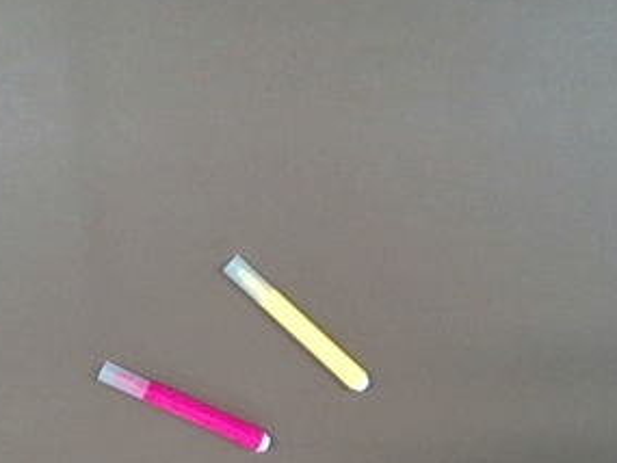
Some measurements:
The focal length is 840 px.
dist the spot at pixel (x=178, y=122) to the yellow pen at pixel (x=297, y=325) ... 164mm
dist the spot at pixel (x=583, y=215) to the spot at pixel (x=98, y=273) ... 342mm
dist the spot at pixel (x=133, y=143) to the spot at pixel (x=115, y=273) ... 92mm
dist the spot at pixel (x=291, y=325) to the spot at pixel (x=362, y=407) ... 82mm
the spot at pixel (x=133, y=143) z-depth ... 581mm
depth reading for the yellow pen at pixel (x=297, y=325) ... 593mm
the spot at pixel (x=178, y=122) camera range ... 582mm
